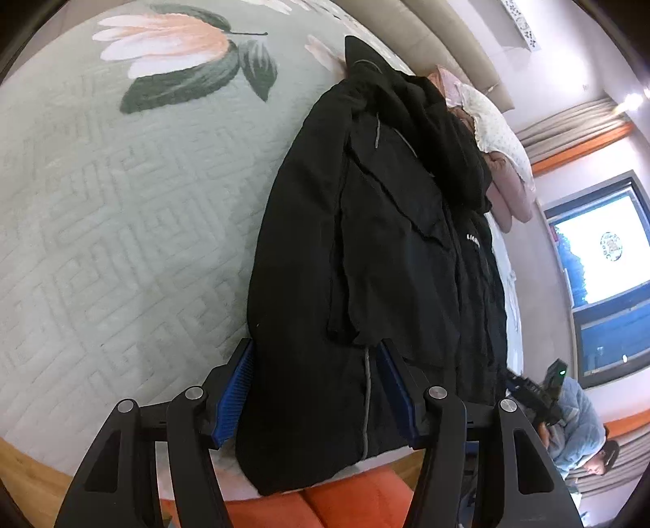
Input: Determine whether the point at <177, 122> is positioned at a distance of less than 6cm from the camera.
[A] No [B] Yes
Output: A
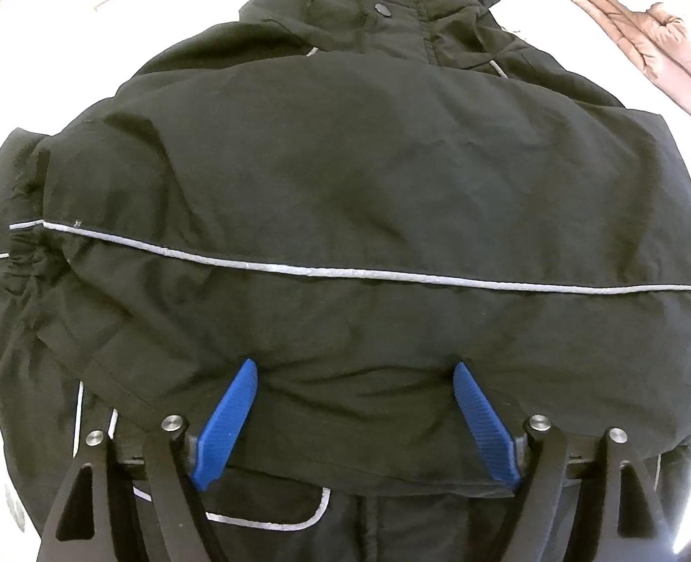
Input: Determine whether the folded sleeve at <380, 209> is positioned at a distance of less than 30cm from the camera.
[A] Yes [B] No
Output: A
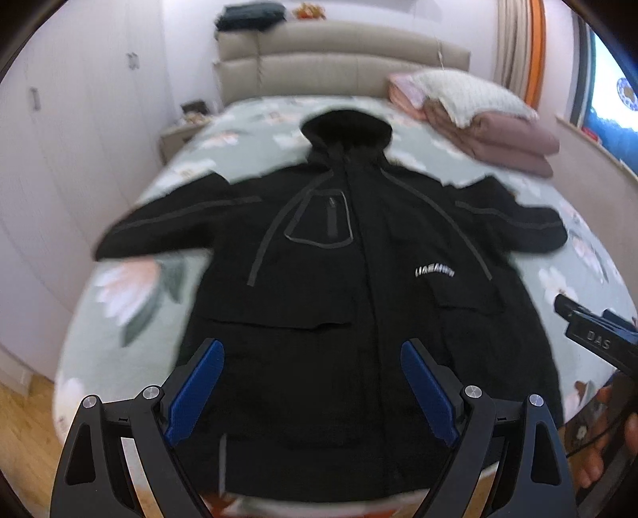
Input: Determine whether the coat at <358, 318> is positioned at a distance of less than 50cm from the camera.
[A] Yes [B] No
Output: A
